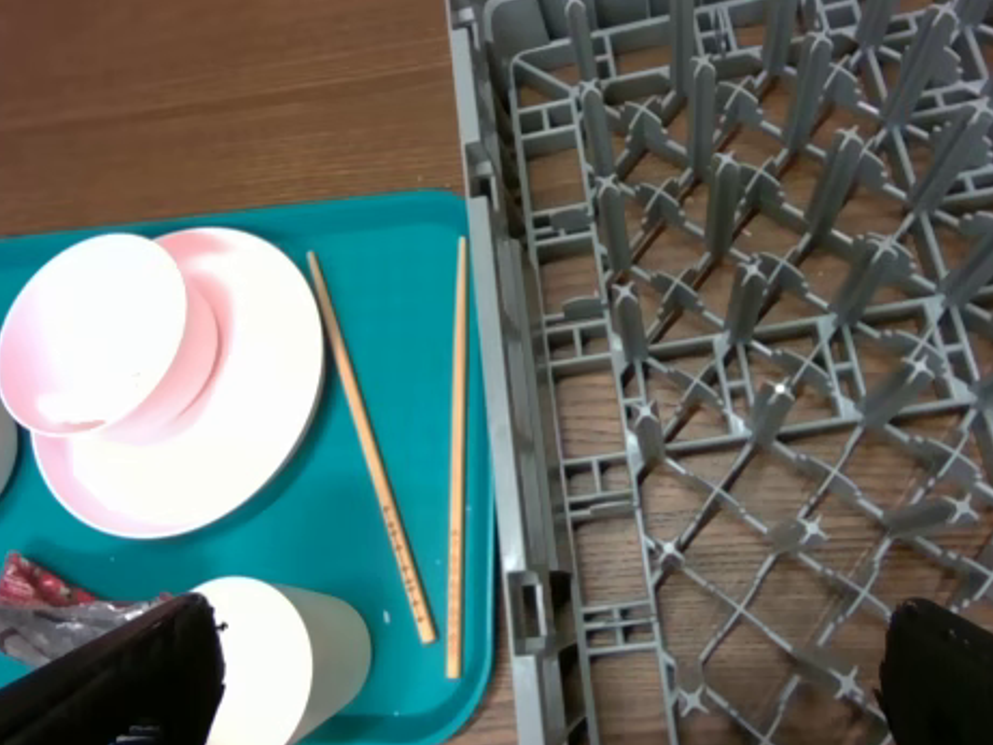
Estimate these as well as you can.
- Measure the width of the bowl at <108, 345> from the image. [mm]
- 115 mm.
